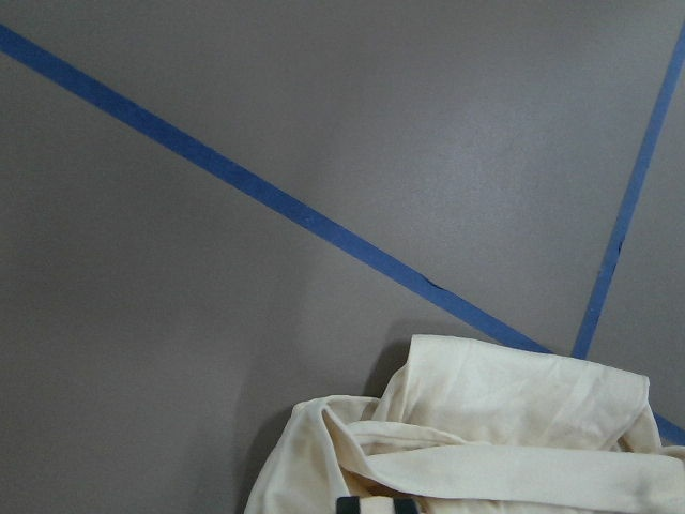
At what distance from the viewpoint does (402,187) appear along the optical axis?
24.9cm

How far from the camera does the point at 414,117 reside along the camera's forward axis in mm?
255

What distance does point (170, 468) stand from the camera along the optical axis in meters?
0.202

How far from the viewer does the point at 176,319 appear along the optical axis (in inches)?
8.24

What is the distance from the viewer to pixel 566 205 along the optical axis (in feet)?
0.913

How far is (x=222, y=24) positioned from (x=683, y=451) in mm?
319

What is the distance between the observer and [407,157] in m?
0.251

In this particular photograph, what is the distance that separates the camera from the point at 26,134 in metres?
0.199

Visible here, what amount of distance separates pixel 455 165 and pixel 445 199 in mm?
20

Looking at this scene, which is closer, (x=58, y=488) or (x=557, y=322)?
(x=58, y=488)

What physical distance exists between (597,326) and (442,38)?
17.9 centimetres

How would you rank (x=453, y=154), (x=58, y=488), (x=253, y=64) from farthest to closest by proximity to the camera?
(x=453, y=154), (x=253, y=64), (x=58, y=488)

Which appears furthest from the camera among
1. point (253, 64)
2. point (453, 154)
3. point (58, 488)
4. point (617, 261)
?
point (617, 261)

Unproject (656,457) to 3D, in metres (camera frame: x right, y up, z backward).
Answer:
(0.163, -0.103, -0.257)

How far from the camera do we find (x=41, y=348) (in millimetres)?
193

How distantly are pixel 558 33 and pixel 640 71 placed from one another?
0.208ft

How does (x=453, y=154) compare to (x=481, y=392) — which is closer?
(x=481, y=392)

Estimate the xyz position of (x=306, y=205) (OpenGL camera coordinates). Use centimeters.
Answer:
(-1.7, 2.6, -23.2)

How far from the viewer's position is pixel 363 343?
234 mm

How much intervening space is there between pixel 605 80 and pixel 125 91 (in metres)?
0.267

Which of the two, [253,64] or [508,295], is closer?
[253,64]

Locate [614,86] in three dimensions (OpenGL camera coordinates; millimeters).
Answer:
(164, 105, -300)

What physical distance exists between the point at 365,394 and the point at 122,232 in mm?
128
